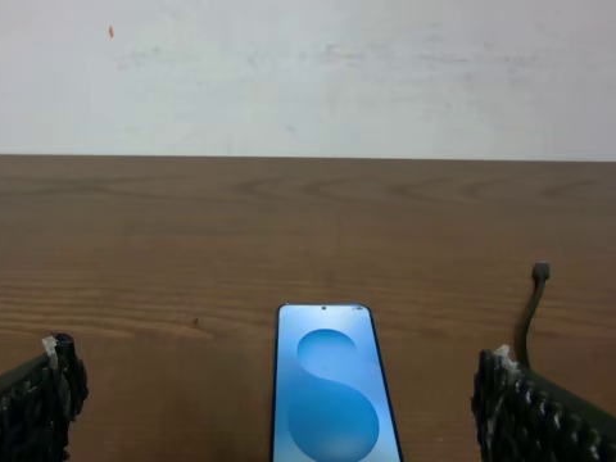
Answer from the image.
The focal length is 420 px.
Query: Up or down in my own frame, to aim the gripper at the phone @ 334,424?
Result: down
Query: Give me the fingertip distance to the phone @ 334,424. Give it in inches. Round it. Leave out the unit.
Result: 7
